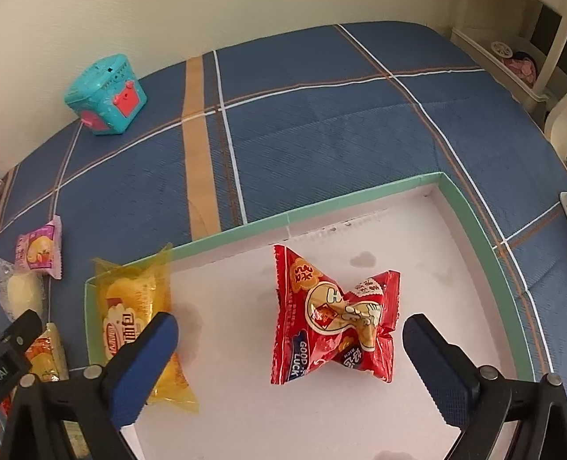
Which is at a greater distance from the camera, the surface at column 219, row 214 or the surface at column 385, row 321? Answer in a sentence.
The surface at column 219, row 214, it's more distant.
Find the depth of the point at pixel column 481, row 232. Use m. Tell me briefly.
0.151 metres or so.
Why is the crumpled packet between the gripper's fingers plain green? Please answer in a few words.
It is not green; it is mainly red.
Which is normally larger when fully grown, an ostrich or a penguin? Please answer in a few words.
An ostrich is larger.
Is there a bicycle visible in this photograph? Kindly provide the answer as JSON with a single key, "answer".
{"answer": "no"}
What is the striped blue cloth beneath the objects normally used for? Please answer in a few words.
Covering a table or other surface.
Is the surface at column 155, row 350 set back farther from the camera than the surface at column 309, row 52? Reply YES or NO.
NO
